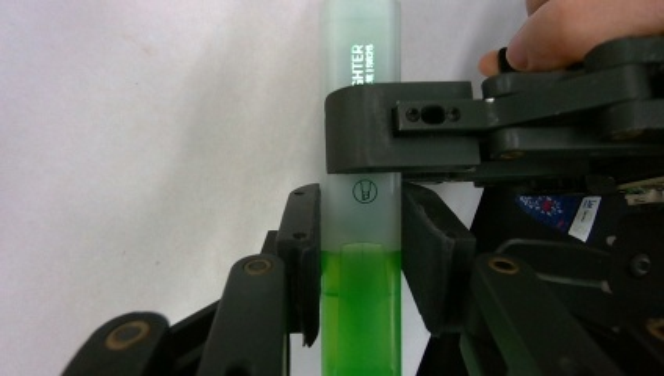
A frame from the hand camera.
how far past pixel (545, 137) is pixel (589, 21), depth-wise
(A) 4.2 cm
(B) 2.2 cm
B
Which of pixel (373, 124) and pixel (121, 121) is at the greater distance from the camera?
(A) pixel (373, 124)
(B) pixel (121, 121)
B
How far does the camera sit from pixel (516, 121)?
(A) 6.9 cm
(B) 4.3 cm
A
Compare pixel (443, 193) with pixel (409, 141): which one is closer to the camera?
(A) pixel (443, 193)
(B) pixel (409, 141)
B
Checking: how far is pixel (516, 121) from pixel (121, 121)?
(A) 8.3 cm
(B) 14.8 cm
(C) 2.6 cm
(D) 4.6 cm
B
